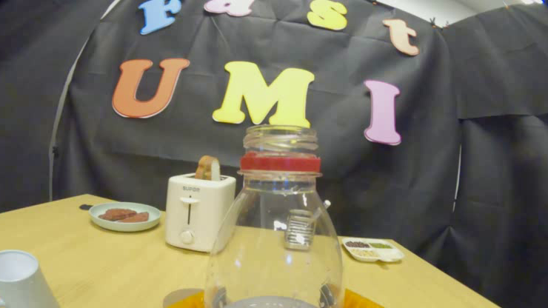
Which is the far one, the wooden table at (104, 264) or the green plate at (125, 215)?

Farther: the green plate

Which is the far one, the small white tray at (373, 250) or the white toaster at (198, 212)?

Farther: the small white tray

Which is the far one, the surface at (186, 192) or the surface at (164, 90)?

Farther: the surface at (164, 90)

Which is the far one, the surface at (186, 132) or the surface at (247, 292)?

Farther: the surface at (186, 132)

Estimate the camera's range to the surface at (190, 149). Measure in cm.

It's about 81.8cm away.

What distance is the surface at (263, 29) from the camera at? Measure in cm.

Roughly 93.3cm from the viewpoint.

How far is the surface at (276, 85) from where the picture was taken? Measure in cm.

I'd estimate 88.7cm.

